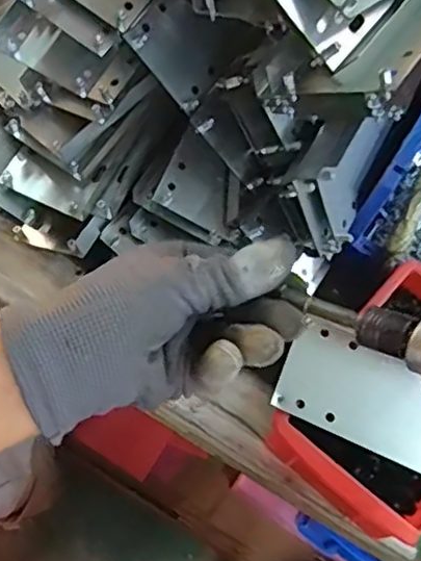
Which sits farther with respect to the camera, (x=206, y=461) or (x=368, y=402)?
(x=206, y=461)

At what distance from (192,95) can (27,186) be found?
0.12 metres

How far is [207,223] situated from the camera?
15.64 inches

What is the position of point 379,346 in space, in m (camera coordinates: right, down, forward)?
(0.069, 0.028, 0.268)

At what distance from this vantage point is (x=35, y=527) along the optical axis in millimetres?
991

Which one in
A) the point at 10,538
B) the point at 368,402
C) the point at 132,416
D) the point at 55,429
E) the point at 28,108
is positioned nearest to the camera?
the point at 55,429

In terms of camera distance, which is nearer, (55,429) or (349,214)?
(55,429)

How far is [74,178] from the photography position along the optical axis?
15.43 inches

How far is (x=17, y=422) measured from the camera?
0.890ft

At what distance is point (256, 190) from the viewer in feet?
1.31

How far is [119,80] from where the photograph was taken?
1.211ft

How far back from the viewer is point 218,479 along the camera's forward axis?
730 millimetres

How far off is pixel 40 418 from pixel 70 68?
221 millimetres

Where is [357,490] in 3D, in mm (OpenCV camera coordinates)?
(75, 110, 334)

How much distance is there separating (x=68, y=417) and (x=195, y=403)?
0.12 meters

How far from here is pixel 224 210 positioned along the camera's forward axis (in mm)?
402

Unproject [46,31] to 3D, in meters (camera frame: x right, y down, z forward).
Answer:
(-0.098, -0.147, 0.368)

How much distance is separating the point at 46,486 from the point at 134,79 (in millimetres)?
493

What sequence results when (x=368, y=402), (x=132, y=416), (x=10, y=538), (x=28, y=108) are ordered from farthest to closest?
1. (x=10, y=538)
2. (x=132, y=416)
3. (x=28, y=108)
4. (x=368, y=402)

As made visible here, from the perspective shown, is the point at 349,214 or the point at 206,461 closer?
the point at 349,214

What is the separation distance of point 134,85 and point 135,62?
13mm

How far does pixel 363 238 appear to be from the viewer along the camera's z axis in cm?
41.9

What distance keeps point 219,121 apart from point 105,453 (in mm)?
472
